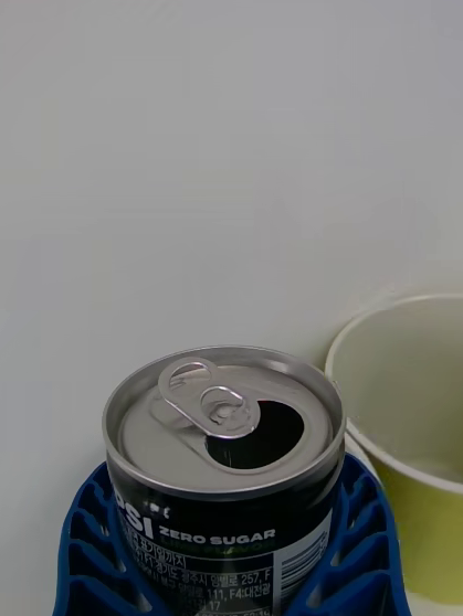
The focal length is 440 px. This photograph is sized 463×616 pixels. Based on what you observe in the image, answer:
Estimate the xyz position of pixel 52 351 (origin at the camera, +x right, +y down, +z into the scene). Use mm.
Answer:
(-125, 31, 303)

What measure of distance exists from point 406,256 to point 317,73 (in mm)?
182

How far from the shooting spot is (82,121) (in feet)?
0.853

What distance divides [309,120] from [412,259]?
17.0cm

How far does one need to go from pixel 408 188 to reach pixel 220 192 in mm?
170

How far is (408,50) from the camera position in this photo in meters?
0.319

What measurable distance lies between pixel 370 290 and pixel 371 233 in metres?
0.056

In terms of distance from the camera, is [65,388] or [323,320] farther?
[323,320]

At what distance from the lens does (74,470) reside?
13.56 inches

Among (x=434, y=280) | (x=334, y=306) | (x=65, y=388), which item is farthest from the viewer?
(x=434, y=280)

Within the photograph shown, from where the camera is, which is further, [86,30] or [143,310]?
[143,310]

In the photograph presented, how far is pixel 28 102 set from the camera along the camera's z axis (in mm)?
247

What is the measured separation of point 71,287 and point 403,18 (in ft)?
0.987

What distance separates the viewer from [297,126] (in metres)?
0.312

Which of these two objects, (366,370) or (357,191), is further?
(366,370)

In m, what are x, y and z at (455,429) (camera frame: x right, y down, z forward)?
(0.232, 0.126, 0.443)

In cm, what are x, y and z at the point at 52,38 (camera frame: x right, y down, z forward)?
(-9.9, -15.0, 24.0)

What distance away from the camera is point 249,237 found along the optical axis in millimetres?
329

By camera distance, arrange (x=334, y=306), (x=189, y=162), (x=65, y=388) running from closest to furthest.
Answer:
(x=189, y=162) < (x=65, y=388) < (x=334, y=306)

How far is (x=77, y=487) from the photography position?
352mm

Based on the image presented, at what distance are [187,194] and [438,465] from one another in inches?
15.19

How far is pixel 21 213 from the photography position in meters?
0.265

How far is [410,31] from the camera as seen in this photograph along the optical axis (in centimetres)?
31.4
